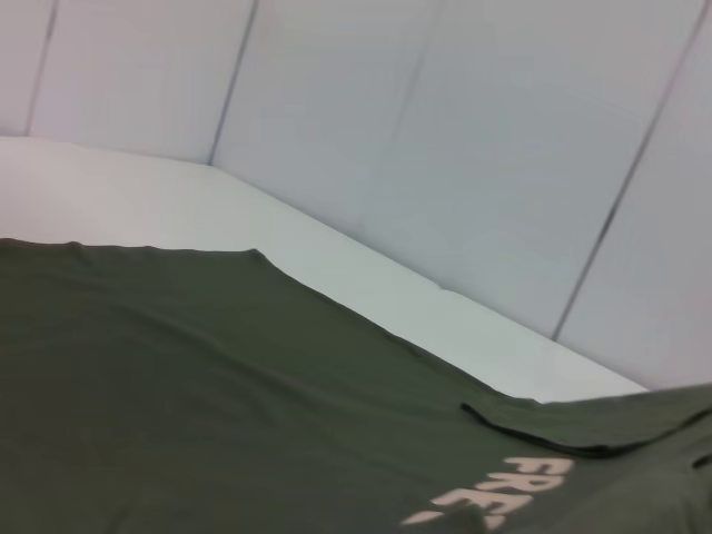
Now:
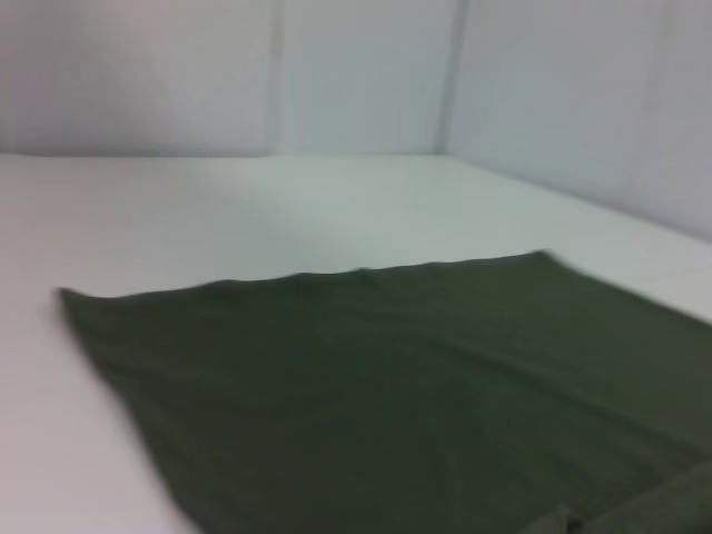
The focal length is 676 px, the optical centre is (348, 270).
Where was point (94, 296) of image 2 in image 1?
out of view
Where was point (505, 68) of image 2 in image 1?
[277, 96]
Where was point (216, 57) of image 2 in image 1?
out of view
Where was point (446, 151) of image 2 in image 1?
[214, 163]
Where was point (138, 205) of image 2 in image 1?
out of view
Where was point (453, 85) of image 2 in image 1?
[230, 102]
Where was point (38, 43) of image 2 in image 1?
out of view
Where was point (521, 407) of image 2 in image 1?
[213, 384]
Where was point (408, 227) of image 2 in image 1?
[160, 226]
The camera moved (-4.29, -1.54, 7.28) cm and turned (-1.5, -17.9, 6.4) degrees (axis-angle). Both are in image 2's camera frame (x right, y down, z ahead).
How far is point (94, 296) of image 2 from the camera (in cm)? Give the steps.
Same point in image 1: out of view, so can't triangulate
Depth ≈ 51.3 cm
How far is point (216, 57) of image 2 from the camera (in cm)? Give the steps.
Same point in image 1: out of view, so can't triangulate
Depth ≈ 95.5 cm
